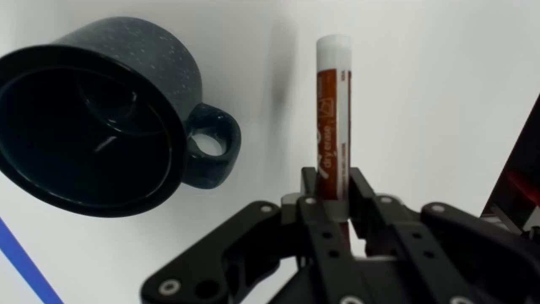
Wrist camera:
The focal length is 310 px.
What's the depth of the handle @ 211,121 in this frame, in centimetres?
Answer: 22.3 centimetres
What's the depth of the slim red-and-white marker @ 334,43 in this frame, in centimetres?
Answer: 14.4 centimetres
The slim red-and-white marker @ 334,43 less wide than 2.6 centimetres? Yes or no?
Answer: yes
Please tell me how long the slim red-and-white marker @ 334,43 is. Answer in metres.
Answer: 0.078 metres
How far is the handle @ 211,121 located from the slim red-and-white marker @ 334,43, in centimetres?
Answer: 11.1 centimetres
